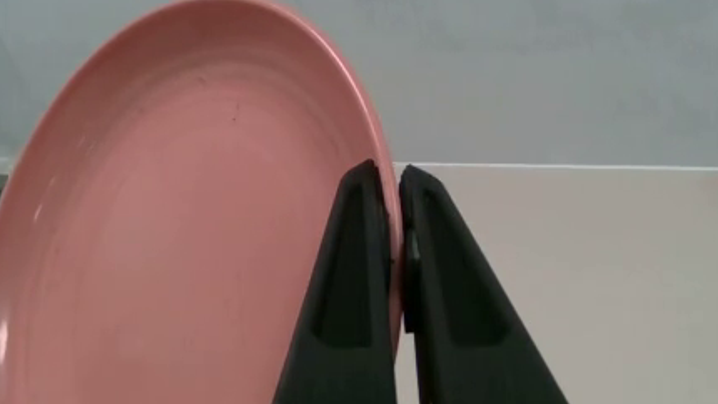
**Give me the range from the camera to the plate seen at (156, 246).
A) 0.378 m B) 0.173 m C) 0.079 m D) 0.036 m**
B

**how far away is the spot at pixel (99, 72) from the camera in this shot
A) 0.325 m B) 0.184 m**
B

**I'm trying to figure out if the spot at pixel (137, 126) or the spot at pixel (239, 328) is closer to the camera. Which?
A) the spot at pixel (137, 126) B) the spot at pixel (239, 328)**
B

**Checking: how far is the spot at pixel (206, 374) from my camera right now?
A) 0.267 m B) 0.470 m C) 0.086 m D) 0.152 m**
D

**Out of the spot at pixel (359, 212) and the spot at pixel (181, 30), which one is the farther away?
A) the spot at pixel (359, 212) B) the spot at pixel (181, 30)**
B

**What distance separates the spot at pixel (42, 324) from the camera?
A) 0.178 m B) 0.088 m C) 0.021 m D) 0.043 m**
A

